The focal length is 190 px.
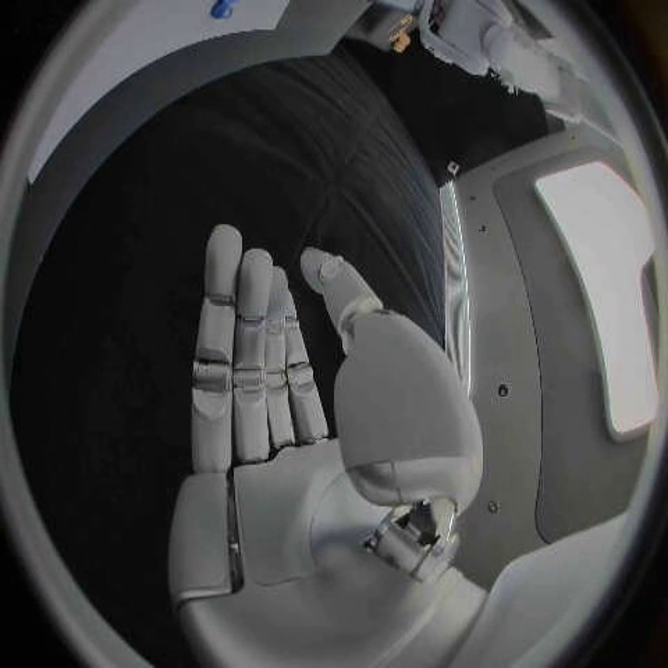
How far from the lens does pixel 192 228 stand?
1.420ft

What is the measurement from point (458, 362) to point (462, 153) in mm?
2279

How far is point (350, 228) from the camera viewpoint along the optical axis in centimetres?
84.7

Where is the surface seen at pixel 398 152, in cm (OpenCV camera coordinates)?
(68.2, -142.4, 143.6)

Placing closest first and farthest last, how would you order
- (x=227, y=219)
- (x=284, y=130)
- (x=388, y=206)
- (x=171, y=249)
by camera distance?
1. (x=171, y=249)
2. (x=227, y=219)
3. (x=284, y=130)
4. (x=388, y=206)

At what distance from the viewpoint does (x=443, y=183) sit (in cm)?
216.3

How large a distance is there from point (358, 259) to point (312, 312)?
13.98 inches

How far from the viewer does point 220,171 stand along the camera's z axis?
49.3 centimetres

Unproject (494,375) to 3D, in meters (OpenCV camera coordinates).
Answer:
(1.344, 0.268, 1.156)

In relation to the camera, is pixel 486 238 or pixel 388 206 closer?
pixel 388 206

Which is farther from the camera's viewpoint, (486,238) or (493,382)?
(486,238)

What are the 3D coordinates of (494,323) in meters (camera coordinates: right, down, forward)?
(1.459, -0.072, 1.269)

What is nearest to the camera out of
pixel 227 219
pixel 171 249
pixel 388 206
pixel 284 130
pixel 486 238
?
pixel 171 249

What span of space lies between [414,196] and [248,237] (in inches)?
62.42

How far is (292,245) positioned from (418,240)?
1.146m

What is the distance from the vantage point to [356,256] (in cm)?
84.8

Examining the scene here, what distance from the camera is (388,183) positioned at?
3.901 feet

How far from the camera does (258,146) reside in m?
0.589

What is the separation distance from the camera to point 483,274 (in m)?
1.471

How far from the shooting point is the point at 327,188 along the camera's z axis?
79.3 cm

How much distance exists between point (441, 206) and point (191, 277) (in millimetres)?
2807

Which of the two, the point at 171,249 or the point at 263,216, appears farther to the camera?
the point at 263,216

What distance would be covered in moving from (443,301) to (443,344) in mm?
350
